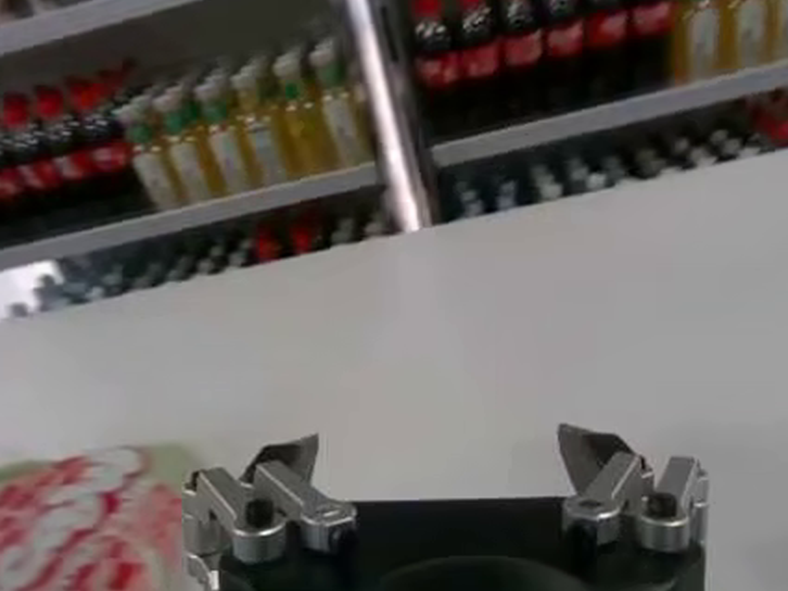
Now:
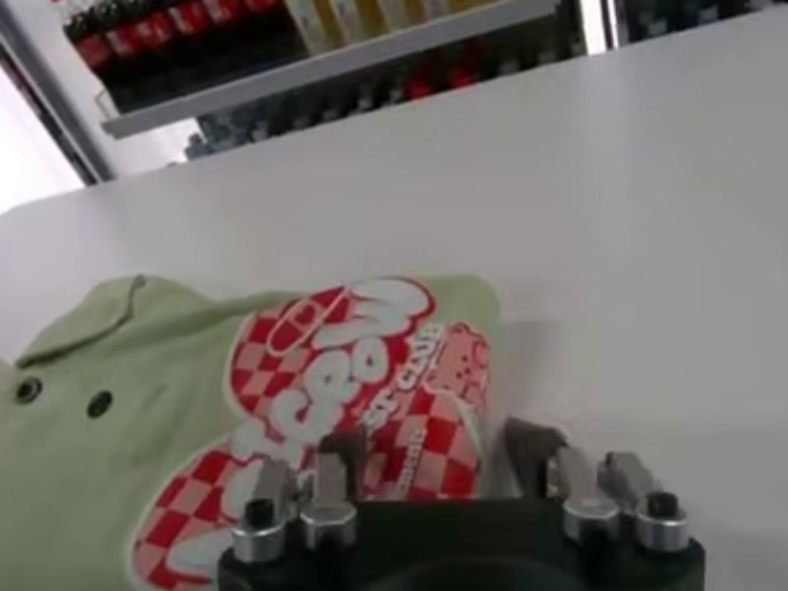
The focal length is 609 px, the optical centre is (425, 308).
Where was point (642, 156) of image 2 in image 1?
[356, 336]
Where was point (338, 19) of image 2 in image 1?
[184, 182]
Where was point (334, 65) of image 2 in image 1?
[181, 220]
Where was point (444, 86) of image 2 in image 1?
[286, 239]
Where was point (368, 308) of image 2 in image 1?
[93, 471]
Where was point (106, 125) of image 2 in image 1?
out of view
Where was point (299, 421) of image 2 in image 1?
[13, 569]
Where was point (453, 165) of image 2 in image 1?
[223, 337]
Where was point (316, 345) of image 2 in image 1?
[45, 504]
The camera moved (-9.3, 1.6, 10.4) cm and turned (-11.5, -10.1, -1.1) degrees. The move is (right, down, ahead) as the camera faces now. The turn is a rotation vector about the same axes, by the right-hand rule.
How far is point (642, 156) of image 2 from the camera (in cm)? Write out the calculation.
Same point in image 1: (356, 336)
Lens distortion: small
Corrected for the turn = (356, 336) rotated by (11.5, 10.1, 1.1) degrees = (465, 213)
Shift in x = 465 − 642 = -177 px
Pixels from centre = 465 − 425 = 40 px
Depth = (focal length × move right − pixels from centre × move ahead) ÷ shift = (609 × (-9.3) − 40 × 10.4) ÷ (-177) = (-5663.7 − 416) ÷ (-177) = -6079.7 ÷ (-177) = 34.3 cm
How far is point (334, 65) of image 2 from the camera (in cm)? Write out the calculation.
Same point in image 1: (181, 220)
Lens distortion: small
Corrected for the turn = (181, 220) rotated by (11.5, 10.1, 1.1) degrees = (293, 94)
Shift in x = 293 − 334 = -41 px
Pixels from centre = 293 − 425 = -132 px
Depth = (focal length × move right − pixels from centre × move ahead) ÷ shift = (609 × (-9.3) − (-132) × 10.4) ÷ (-41) = (-5663.7 − (-1372.8)) ÷ (-41) = -4290.9 ÷ (-41) = 104.7 cm
